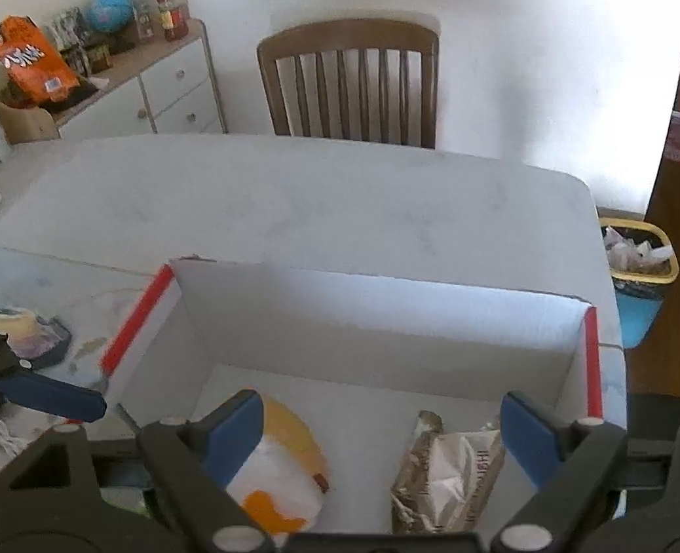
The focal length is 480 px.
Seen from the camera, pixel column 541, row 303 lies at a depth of 26.3 centimeters.
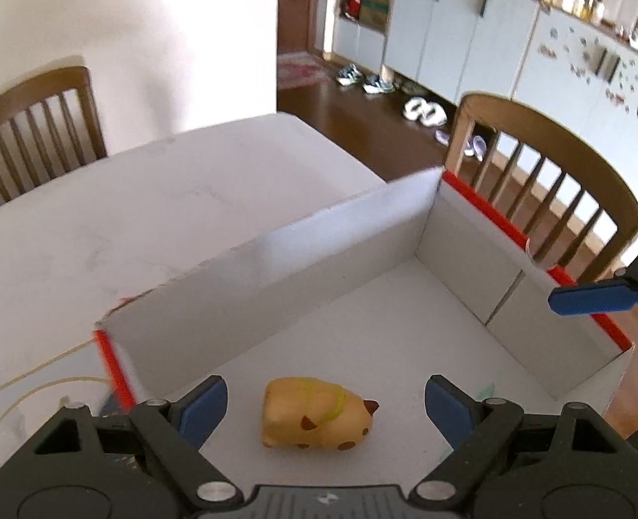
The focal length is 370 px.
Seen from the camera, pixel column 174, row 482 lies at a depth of 5.9 centimeters.
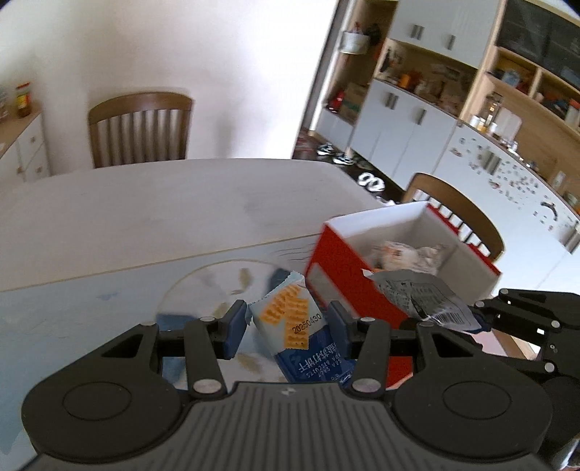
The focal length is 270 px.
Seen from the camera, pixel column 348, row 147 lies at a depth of 274.8 centimeters.
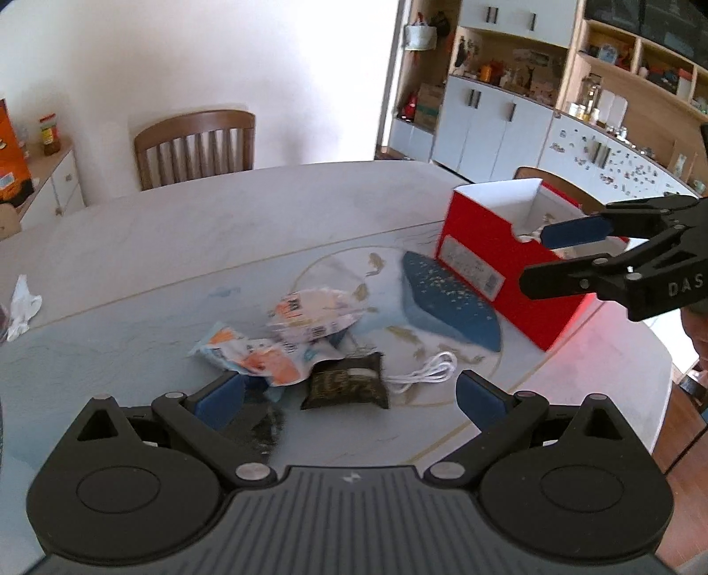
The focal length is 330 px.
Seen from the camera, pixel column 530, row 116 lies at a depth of 178.8 centimeters.
